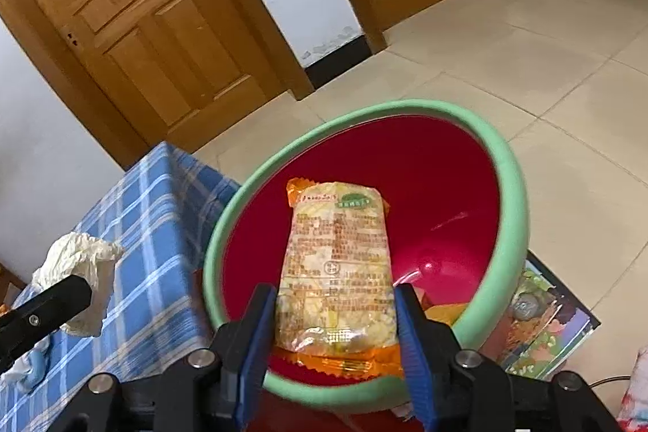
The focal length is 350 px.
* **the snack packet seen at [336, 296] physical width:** 1.5 inches.
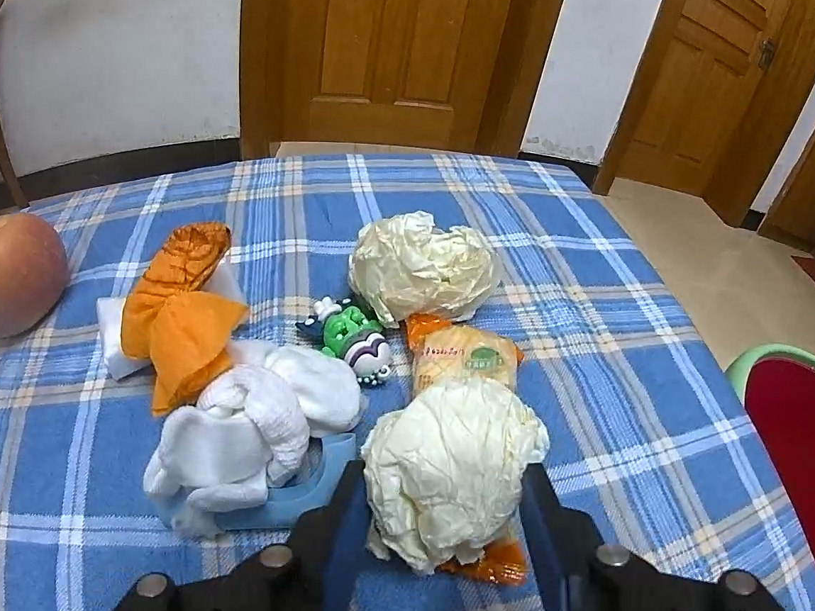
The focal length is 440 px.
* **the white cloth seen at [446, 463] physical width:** 1.7 inches.
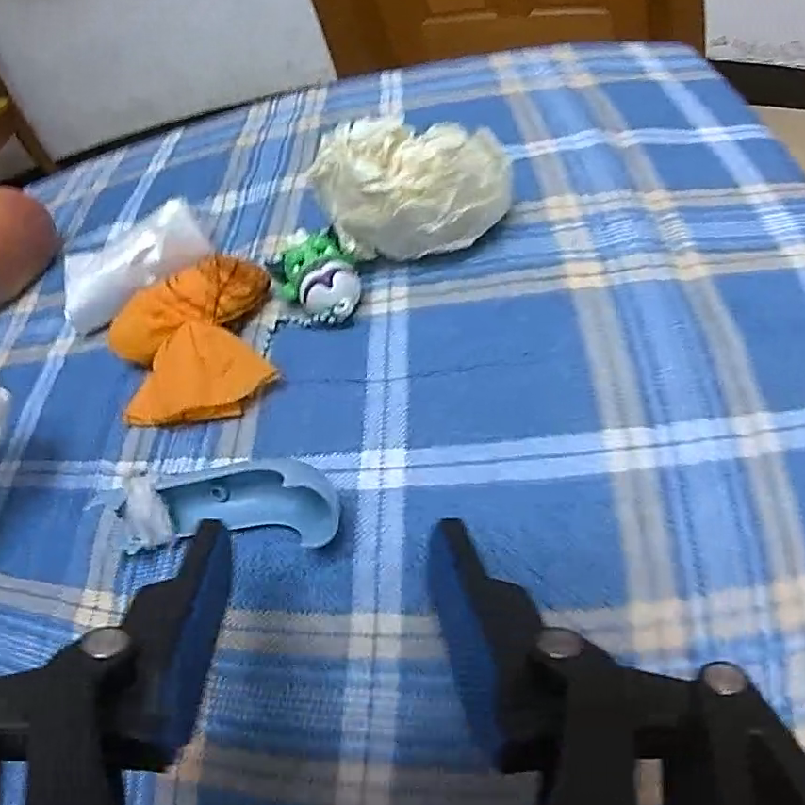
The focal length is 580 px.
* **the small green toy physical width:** 1.0 inches.
